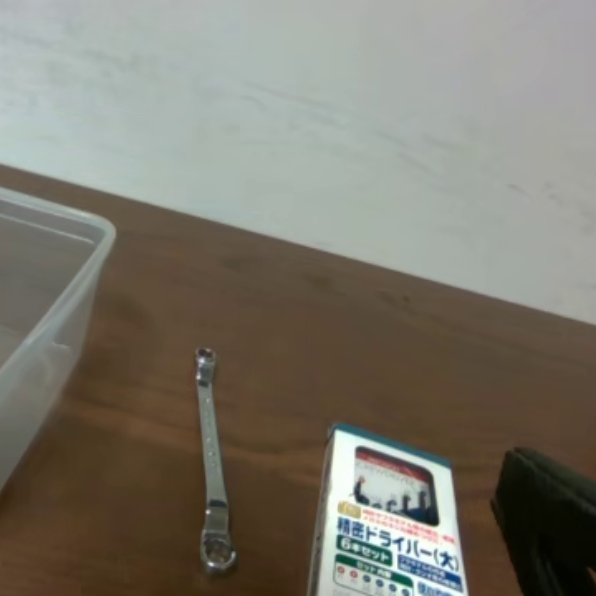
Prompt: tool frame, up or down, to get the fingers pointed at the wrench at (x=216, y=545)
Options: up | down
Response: down

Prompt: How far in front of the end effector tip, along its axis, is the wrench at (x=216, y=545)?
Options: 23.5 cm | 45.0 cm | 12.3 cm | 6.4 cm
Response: 12.3 cm

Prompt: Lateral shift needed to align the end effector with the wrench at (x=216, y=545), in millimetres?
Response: Left 11 mm

